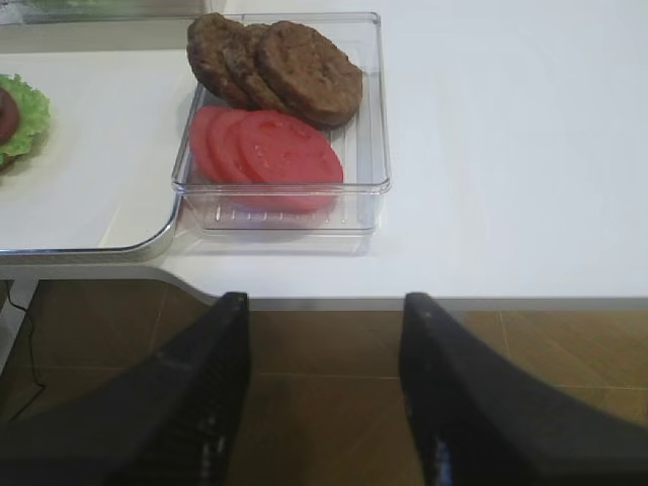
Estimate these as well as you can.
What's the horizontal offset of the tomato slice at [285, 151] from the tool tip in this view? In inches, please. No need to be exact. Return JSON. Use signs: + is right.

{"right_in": -1}

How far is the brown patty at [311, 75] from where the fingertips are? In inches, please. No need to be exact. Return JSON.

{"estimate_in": 11}

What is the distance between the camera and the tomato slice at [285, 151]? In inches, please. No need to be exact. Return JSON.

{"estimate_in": 13}

